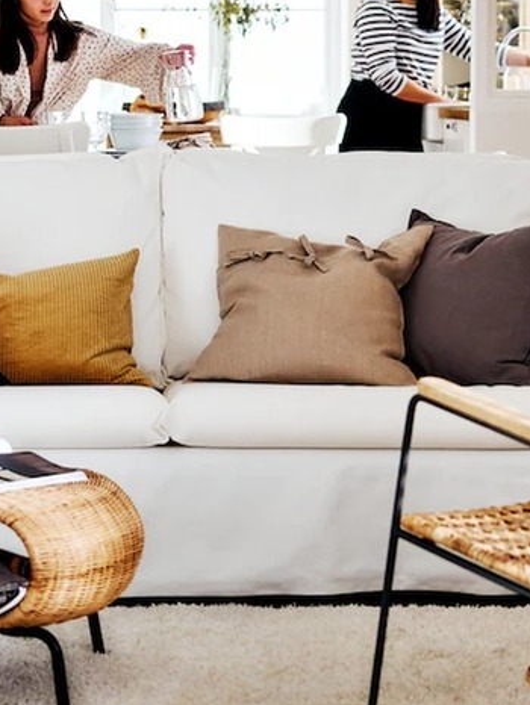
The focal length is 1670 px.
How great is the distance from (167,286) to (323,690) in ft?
3.93

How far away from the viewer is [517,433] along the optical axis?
7.24ft

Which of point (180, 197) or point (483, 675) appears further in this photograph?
point (180, 197)

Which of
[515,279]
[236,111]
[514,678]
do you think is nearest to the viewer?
[514,678]

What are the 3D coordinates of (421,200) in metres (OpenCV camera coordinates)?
(0.35, -0.34, 3.77)

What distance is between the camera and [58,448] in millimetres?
3228

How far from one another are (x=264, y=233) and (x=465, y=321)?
492 millimetres

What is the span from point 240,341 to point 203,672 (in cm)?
81

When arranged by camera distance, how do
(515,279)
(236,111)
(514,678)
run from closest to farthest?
(514,678)
(515,279)
(236,111)

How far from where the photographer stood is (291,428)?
3.26 metres

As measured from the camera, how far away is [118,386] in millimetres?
3406

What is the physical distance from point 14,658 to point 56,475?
40 cm

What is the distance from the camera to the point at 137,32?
31.0 feet

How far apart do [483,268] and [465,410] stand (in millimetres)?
1225

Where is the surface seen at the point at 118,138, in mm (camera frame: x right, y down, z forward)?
(-423, -620, 4803)

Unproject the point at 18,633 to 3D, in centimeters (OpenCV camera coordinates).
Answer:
(-39, 44, 269)

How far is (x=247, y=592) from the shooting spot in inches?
130

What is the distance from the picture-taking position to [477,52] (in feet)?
22.8

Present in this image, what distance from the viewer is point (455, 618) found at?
3202 millimetres

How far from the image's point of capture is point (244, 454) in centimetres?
327

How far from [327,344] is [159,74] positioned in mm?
2089

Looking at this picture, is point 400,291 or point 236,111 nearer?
point 400,291

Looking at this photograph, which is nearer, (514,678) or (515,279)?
(514,678)
